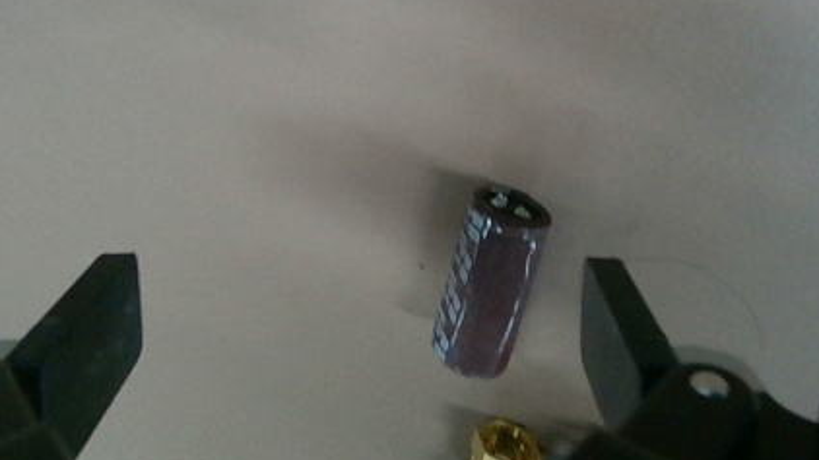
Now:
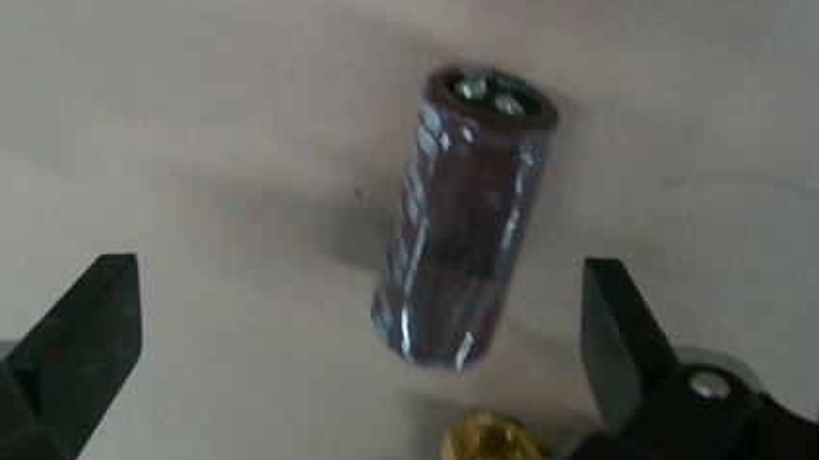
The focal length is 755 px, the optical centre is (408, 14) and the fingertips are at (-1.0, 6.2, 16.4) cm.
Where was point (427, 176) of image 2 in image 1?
[473, 255]
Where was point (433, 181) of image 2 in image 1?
[477, 258]
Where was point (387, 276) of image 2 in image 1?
[443, 318]
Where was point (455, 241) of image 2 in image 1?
[488, 296]
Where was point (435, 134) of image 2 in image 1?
[479, 229]
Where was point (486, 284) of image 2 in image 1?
[506, 325]
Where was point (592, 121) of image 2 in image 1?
[572, 220]
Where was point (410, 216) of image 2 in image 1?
[461, 279]
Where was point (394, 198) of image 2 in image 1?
[448, 269]
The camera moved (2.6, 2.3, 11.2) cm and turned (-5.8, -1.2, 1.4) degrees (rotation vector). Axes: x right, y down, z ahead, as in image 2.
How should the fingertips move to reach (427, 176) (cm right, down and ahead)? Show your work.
In image 1: (473, 255)
Lens distortion: small
With the camera's turn undone = (473, 255) rotated by (5.8, 1.2, -1.4) degrees = (492, 172)
Disparity in x = 492 − 427 = 65 px
Pixels from centre = 492 − 408 = 84 px
Depth = (focal length × move right − pixels from centre × move ahead) ÷ disparity = (755 × 2.6 − 84 × 11.2) ÷ 65 = (1963 − 940.8) ÷ 65 = 1022.2 ÷ 65 = 15.7 cm
Right of the camera = (x − centre x) × depth ÷ focal length = (427 − 408) × 15.7 ÷ 755 = 0.4 cm
Down from the camera = (y − centre y) × depth ÷ focal length = (176 − 14) × 15.7 ÷ 755 = 3.4 cm
Offset = (right, down, depth) − fingertips = (0.4, 3.4, 15.7) − (-1.0, 6.2, 16.4) = (1.4, -2.8, -0.7) cm
Is that point where the fingertips would close? no
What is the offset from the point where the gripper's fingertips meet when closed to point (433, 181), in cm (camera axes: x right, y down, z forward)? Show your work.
In image 1: (477, 258)
Lens distortion: small
With the camera's turn undone = (477, 258) rotated by (5.8, 1.2, -1.4) degrees = (496, 175)
Disparity in x = 496 − 433 = 63 px
Pixels from centre = 496 − 408 = 88 px
Depth = (focal length × move right − pixels from centre × move ahead) ÷ disparity = (755 × 2.6 − 88 × 11.2) ÷ 63 = (1963 − 985.6) ÷ 63 = 977.4 ÷ 63 = 15.5 cm
Right of the camera = (x − centre x) × depth ÷ focal length = (433 − 408) × 15.5 ÷ 755 = 0.5 cm
Down from the camera = (y − centre y) × depth ÷ focal length = (181 − 14) × 15.5 ÷ 755 = 3.4 cm
Offset = (right, down, depth) − fingertips = (0.5, 3.4, 15.5) − (-1.0, 6.2, 16.4) = (1.5, -2.8, -0.9) cm
Is that point where the fingertips would close? no
